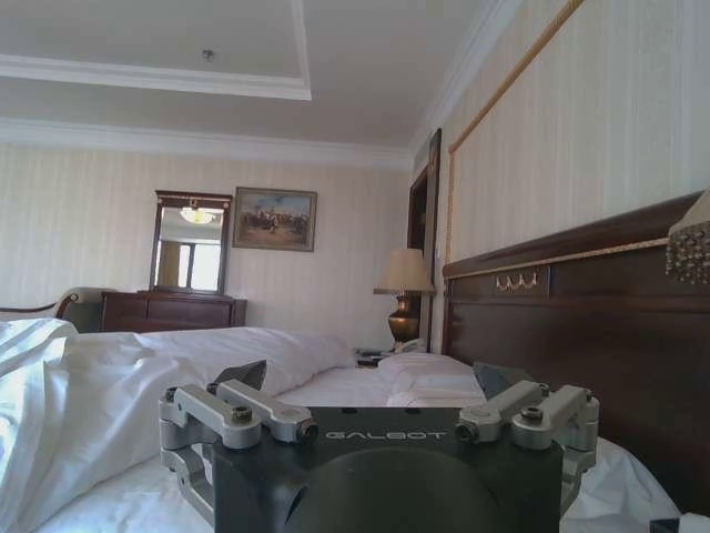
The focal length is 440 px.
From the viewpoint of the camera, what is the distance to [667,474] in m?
0.839

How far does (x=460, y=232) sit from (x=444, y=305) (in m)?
0.423

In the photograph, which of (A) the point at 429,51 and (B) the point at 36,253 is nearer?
(A) the point at 429,51

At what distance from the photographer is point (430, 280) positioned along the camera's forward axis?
3.082 meters

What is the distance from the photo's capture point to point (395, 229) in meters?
4.204

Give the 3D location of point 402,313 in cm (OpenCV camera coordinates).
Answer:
(33.8, 29.2, 287.6)

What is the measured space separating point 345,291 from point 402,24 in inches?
93.62

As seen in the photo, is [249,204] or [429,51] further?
[249,204]

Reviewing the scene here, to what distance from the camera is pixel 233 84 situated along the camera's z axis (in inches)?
127.78

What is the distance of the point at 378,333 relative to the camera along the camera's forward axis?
13.549 feet

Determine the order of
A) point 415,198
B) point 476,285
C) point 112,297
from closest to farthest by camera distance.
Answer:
point 476,285, point 112,297, point 415,198

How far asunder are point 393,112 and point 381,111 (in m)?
0.099

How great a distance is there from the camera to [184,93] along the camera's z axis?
3318 mm

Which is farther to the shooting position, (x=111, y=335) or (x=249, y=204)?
(x=249, y=204)

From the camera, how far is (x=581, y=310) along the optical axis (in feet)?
3.779

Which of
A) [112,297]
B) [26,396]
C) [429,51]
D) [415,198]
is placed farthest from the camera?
[415,198]

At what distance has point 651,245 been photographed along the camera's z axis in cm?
91.6

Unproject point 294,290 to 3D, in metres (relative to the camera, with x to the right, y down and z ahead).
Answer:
(-0.532, 0.199, 4.122)

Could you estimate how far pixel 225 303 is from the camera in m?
3.647

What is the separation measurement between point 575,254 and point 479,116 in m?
1.267

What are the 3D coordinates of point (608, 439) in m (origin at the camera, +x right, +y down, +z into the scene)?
(0.607, 0.401, 1.018)

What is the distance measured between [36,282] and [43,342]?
3.819m

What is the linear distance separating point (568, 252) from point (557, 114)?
0.510m
